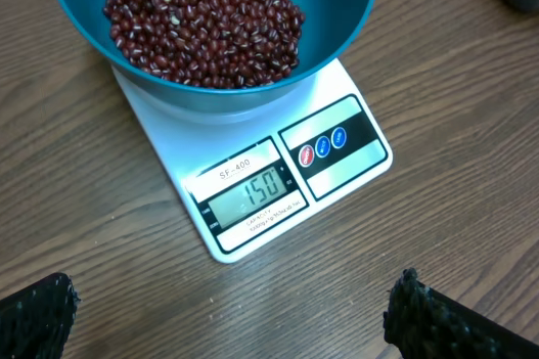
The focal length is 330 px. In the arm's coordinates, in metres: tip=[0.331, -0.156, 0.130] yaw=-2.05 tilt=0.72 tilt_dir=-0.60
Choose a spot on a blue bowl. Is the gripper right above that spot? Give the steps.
Blue bowl: pixel (337, 9)
Going straight down, the gripper lands at: (215, 277)
Gap right in the image ≈ 0.067 m
Gap up in the image ≈ 0.160 m
Image right, in the arm's axes = (cos(yaw), sin(yaw)) = (cos(-2.05), sin(-2.05)) = (-0.461, -0.887)
Image up, in the arm's axes = (-sin(yaw), cos(yaw)) = (0.887, -0.461)
Move = gap right × image right + gap up × image up = 0.067 × (-0.461, -0.887) + 0.160 × (0.887, -0.461) = (0.111, -0.133) m
New position = tip + move = (0.331, -0.156) + (0.111, -0.133) = (0.442, -0.289) m
Distance to move = √(0.111² + (-0.133)²) = 0.173 m
Lined up (within 0.02 m)? 0.173 ≥ 0.02, so no
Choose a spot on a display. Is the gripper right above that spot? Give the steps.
Display: pixel (260, 189)
Going straight down, the gripper lands at: (215, 277)
Gap right in the image ≈ 0.028 m
Gap up in the image ≈ 0.059 m
Image right, in the arm's axes = (cos(yaw), sin(yaw)) = (cos(-2.05), sin(-2.05)) = (-0.461, -0.887)
Image up, in the arm's axes = (-sin(yaw), cos(yaw)) = (0.887, -0.461)
Move = gap right × image right + gap up × image up = 0.028 × (-0.461, -0.887) + 0.059 × (0.887, -0.461) = (0.039, -0.052) m
New position = tip + move = (0.331, -0.156) + (0.039, -0.052) = (0.370, -0.208) m
Distance to move = √(0.039² + (-0.052)²) = 0.065 m
Lined up (within 0.02 m)? 0.065 ≥ 0.02, so no
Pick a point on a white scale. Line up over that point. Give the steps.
White scale: pixel (267, 163)
Going straight down, the gripper lands at: (215, 277)
Gap right in the image ≈ 0.033 m
Gap up in the image ≈ 0.076 m
Image right, in the arm's axes = (cos(yaw), sin(yaw)) = (cos(-2.05), sin(-2.05)) = (-0.461, -0.887)
Image up, in the arm's axes = (-sin(yaw), cos(yaw)) = (0.887, -0.461)
Move = gap right × image right + gap up × image up = 0.033 × (-0.461, -0.887) + 0.076 × (0.887, -0.461) = (0.052, -0.064) m
New position = tip + move = (0.331, -0.156) + (0.052, -0.064) = (0.383, -0.220) m
Distance to move = √(0.052² + (-0.064)²) = 0.082 m
Lined up before moving (within 0.02 m)? 0.082 ≥ 0.02, so no
